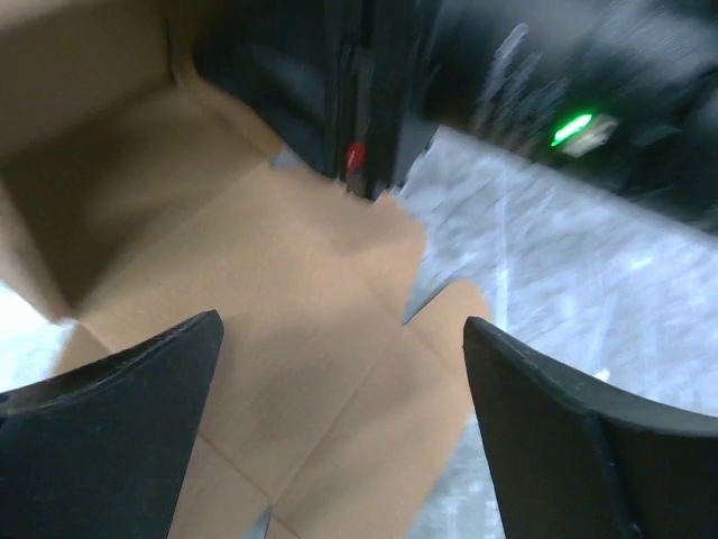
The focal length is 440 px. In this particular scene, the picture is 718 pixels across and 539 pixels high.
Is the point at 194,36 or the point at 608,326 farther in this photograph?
the point at 608,326

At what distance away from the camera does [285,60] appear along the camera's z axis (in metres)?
0.14

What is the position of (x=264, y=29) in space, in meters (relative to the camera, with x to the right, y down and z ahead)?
(-0.029, -0.076, 0.136)

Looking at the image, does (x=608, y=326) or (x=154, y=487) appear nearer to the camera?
(x=154, y=487)

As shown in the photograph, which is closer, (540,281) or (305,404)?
(305,404)

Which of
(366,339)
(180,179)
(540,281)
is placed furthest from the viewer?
(540,281)

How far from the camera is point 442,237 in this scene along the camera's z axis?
0.24 meters

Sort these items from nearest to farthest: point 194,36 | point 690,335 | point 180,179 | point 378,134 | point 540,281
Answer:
point 378,134 < point 194,36 < point 180,179 < point 540,281 < point 690,335

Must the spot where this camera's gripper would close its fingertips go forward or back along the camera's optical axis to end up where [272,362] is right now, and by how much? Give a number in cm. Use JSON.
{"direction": "forward", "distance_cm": 5.0}

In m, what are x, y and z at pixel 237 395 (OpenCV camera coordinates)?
(-0.053, 0.054, 0.191)

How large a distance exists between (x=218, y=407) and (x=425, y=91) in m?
0.15

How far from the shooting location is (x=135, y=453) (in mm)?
94

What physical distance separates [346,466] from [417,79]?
17.3cm

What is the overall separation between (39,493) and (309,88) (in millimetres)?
120

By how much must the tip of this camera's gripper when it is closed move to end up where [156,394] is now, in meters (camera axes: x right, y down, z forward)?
(-0.042, 0.011, -0.046)

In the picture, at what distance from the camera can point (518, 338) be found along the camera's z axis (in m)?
0.25

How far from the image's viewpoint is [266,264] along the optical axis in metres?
0.20

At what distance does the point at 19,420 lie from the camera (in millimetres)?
63

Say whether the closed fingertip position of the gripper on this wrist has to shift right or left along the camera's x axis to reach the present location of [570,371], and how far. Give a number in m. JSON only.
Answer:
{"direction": "right", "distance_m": 0.052}

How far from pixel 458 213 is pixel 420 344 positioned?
0.08 metres

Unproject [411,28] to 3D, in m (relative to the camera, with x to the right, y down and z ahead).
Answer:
(0.011, -0.049, 0.088)

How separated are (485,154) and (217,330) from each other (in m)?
0.19

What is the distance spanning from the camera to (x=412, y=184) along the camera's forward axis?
23.9 centimetres

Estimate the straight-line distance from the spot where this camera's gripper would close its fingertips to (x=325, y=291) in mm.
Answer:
63

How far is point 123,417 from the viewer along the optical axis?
89 mm

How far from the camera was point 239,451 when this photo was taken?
0.19m

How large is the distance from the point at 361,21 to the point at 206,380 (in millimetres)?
111
